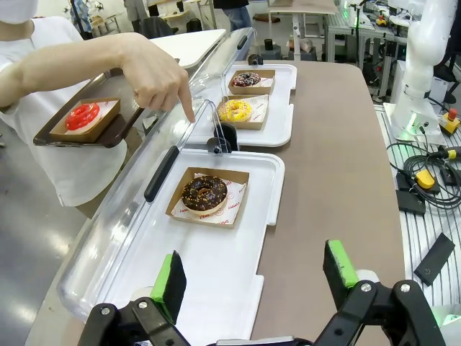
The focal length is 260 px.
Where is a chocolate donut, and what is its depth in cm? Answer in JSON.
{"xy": [205, 192], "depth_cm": 52.3}
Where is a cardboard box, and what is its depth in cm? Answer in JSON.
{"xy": [234, 176], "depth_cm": 55.2}
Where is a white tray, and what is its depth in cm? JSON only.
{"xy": [274, 133], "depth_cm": 64.6}
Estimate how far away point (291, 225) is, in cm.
48.0
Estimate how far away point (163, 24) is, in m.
3.540
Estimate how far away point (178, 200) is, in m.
0.533
